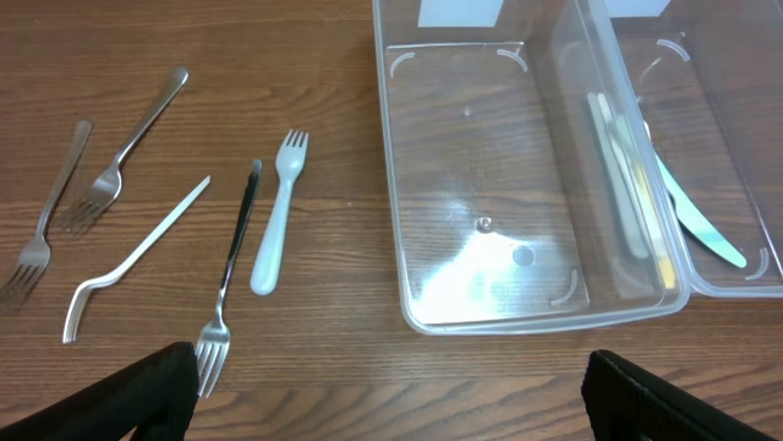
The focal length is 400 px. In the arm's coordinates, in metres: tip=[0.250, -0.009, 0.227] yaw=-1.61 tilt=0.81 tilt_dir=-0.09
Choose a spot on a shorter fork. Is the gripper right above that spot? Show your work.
Shorter fork: at (37, 252)
Where the gripper would land: (374, 365)
Offset right in the image: about -0.285 m
Offset up in the image: about 0.085 m
Image right, in the arm's axes = (cos(yaw), sin(yaw)) = (cos(-1.61), sin(-1.61)) = (-0.039, -0.999)
Image up, in the arm's axes = (-sin(yaw), cos(yaw)) = (0.999, -0.039)
Move = offset right * image right + offset up * image up = -0.285 * (-0.039, -0.999) + 0.085 * (0.999, -0.039) = (0.096, 0.281) m
New position = tip + move = (0.250, -0.009) + (0.096, 0.281) = (0.346, 0.272) m
Distance to move = sqrt(0.096^2 + 0.281^2) = 0.297 m
Lined up (within 0.02 m)? 0.297 >= 0.02, so no
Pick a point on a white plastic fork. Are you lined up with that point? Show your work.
White plastic fork: at (291, 153)
Where the gripper would land: (374, 365)
Offset right in the image: about -0.080 m
Offset up in the image: about 0.182 m
Image right, in the arm's axes = (cos(yaw), sin(yaw)) = (cos(-1.61), sin(-1.61)) = (-0.039, -0.999)
Image up, in the arm's axes = (-sin(yaw), cos(yaw)) = (0.999, -0.039)
Move = offset right * image right + offset up * image up = -0.080 * (-0.039, -0.999) + 0.182 * (0.999, -0.039) = (0.185, 0.073) m
New position = tip + move = (0.250, -0.009) + (0.185, 0.073) = (0.435, 0.064) m
Distance to move = sqrt(0.185^2 + 0.073^2) = 0.199 m
Lined up (within 0.02 m)? 0.199 >= 0.02, so no
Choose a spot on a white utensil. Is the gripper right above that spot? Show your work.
White utensil: at (104, 281)
Where the gripper would land: (374, 365)
Offset right in the image: about -0.223 m
Offset up in the image: about 0.061 m
Image right, in the arm's axes = (cos(yaw), sin(yaw)) = (cos(-1.61), sin(-1.61)) = (-0.039, -0.999)
Image up, in the arm's axes = (-sin(yaw), cos(yaw)) = (0.999, -0.039)
Move = offset right * image right + offset up * image up = -0.223 * (-0.039, -0.999) + 0.061 * (0.999, -0.039) = (0.070, 0.220) m
New position = tip + move = (0.250, -0.009) + (0.070, 0.220) = (0.320, 0.211) m
Distance to move = sqrt(0.070^2 + 0.220^2) = 0.231 m
Lined up (within 0.02 m)? 0.231 >= 0.02, so no
